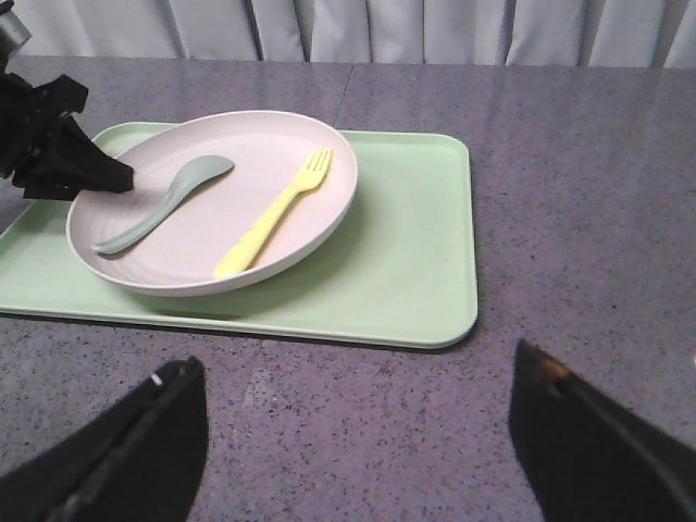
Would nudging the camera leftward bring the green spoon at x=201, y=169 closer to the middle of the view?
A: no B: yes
B
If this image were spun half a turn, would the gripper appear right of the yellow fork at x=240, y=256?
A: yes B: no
B
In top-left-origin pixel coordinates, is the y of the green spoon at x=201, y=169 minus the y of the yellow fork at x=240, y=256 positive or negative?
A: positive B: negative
B
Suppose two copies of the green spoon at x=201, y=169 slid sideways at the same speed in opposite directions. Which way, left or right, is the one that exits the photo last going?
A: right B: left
A
